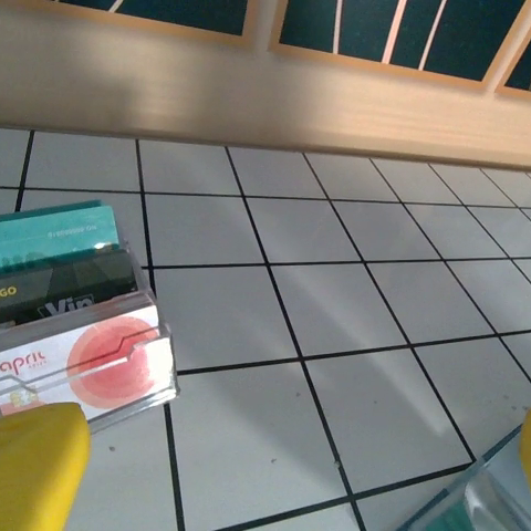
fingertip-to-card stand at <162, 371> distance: 19 cm.
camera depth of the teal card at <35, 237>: 25 cm.
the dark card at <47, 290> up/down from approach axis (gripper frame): Down by 5 cm.
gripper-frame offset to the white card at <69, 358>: Left by 12 cm, down by 7 cm, forward by 12 cm.
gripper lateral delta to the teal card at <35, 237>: Left by 16 cm.
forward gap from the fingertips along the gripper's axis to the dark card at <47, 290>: 15 cm.
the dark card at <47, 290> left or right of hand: Left.
